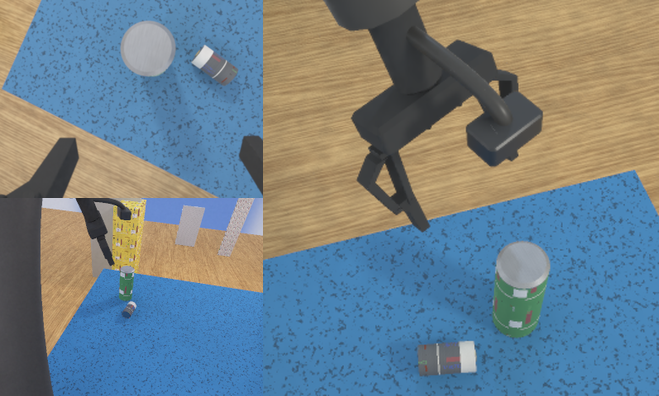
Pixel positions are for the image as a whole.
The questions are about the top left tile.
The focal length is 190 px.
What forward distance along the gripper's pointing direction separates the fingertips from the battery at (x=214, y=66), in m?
0.165
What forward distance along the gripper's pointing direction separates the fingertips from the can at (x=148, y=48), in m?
0.082
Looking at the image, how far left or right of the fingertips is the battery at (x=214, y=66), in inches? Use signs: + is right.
3.6
